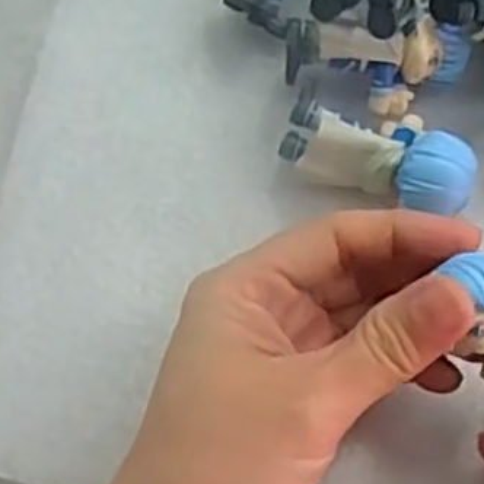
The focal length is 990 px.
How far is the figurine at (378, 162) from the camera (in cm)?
32.4
